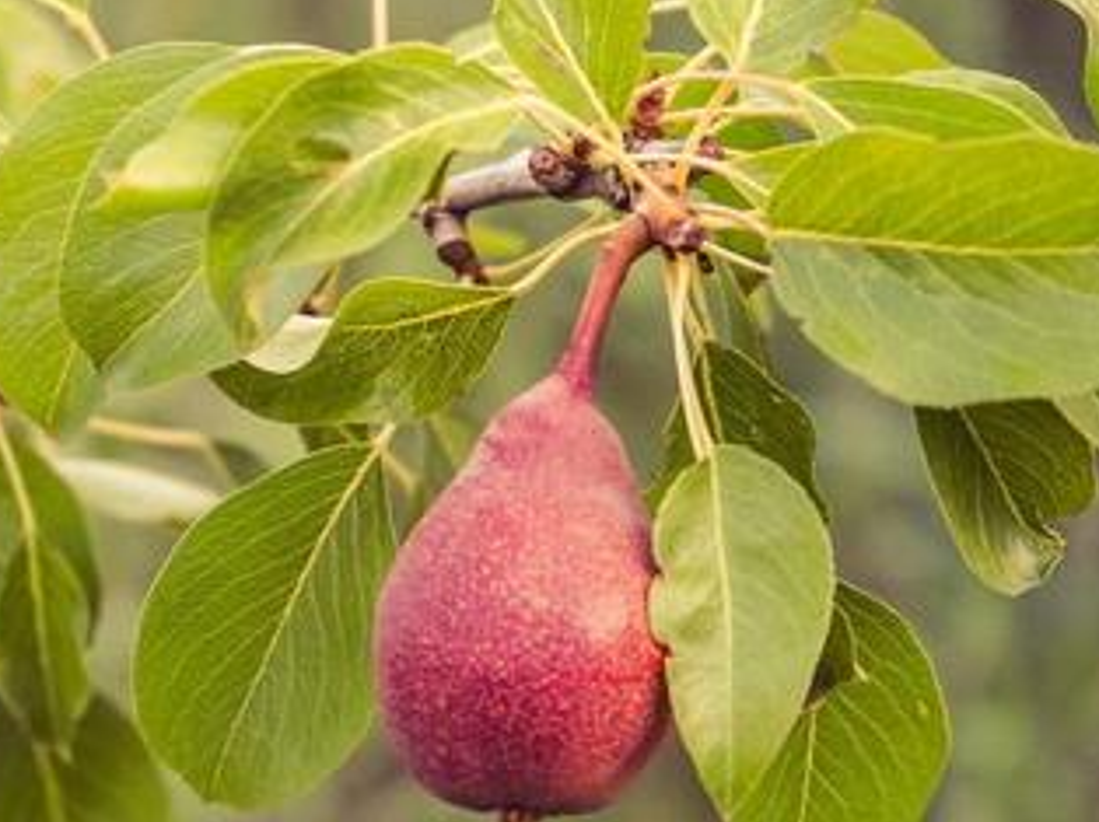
1. How much is the width of the pear stem seen at (603, 302), in m? Leave out the unit.
0.005
2. The pear stem seen at (603, 302) is how far from the camera, in m? Leave out the unit.
0.703
3. Actual length of the pear stem seen at (603, 302), please. Answer in m. Leave out the unit.
0.028
